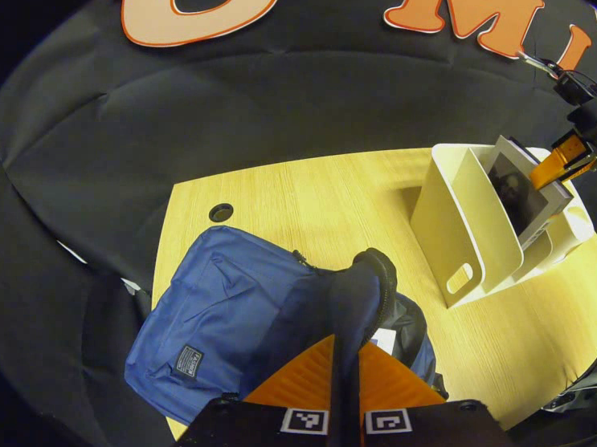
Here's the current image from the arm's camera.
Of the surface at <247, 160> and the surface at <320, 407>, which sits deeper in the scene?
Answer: The surface at <247, 160>
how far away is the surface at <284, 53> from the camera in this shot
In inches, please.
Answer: Approx. 14.4 in
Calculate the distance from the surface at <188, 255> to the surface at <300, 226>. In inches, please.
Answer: Approx. 9.5 in
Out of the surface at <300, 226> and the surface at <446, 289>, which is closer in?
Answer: The surface at <446, 289>
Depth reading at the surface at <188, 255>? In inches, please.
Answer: Approx. 14.3 in
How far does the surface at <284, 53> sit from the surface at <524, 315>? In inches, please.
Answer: Approx. 29.1 in
